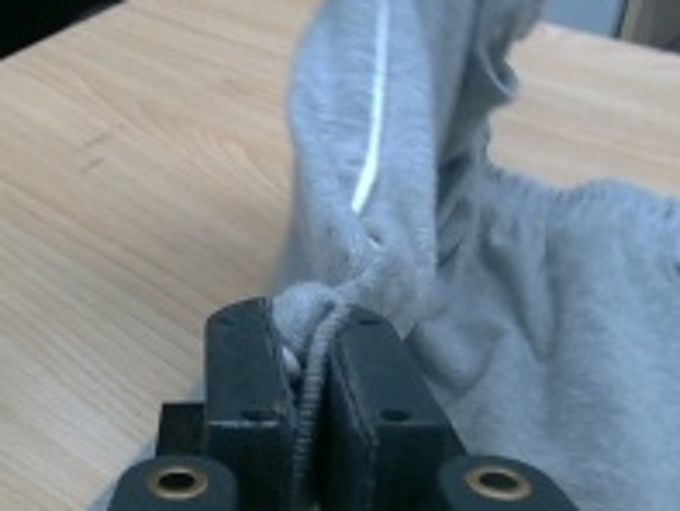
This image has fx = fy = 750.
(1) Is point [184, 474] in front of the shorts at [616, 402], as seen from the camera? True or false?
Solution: True.
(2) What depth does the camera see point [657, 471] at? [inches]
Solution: About 9.8in.
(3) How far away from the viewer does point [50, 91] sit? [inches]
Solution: About 19.4in.
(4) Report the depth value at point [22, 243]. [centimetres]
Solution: About 37.1cm.
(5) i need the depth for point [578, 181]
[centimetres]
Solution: About 40.9cm.
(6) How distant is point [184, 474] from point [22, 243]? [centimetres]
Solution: About 33.8cm.
